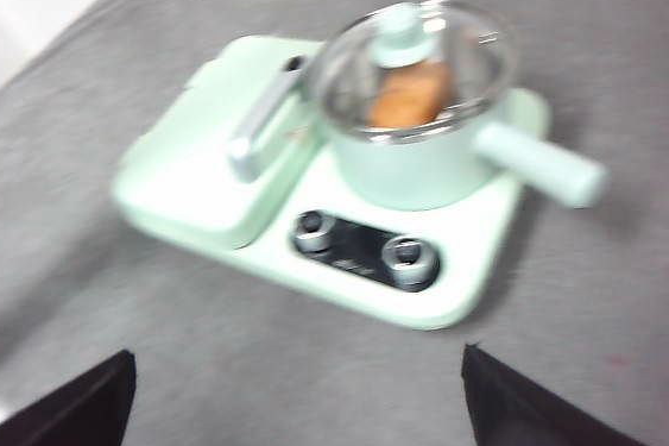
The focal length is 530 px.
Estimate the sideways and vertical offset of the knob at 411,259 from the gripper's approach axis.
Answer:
To line the gripper up with the knob at 411,259 in its own frame, it should move 8.4 cm to the right and 8.8 cm down.
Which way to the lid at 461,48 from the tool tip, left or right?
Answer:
Should be right.
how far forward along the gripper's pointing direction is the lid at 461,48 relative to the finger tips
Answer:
That'd be 33.1 cm.
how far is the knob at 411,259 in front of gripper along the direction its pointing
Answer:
About 26.0 cm along the axis.
